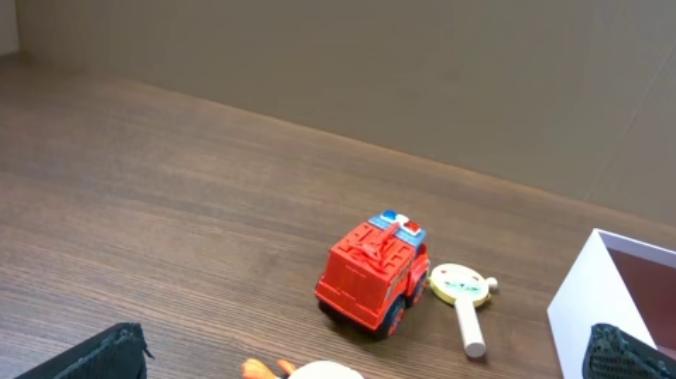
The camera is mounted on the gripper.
<question>How far in front of the tool tip does the red toy at (377, 266) sit along the approach axis, ignoring sideways offset?</question>
<answer>172 mm.</answer>
<question>What's the left-right separation from the fingertips to the red toy at (377, 266)?</question>
<answer>6 mm right.</answer>
